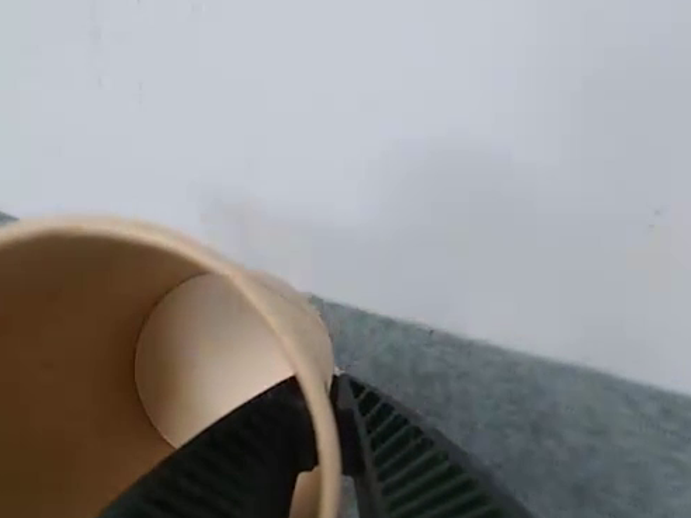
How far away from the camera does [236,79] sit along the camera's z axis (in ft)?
1.009

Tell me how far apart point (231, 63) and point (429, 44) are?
0.311 feet

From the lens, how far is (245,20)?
0.298 m

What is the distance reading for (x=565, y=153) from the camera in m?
0.282

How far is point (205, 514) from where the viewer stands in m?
0.089

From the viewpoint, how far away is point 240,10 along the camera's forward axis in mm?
296

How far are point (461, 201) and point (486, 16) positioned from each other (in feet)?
0.264

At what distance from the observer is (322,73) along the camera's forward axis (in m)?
0.297

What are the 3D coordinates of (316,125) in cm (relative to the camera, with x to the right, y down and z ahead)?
(-1.4, -6.3, 30.4)

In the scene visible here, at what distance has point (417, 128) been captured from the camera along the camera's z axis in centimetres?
29.3

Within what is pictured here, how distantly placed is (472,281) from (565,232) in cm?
4.8

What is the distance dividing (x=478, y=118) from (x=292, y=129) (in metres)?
0.087

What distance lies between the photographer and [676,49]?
25.8cm

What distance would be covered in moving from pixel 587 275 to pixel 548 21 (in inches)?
4.46

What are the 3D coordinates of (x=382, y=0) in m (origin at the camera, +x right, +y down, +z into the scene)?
(0.016, -0.110, 0.273)

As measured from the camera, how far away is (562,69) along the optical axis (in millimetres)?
274

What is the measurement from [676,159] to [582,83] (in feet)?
0.169

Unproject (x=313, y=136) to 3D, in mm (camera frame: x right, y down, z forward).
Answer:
(-15, -58, 305)
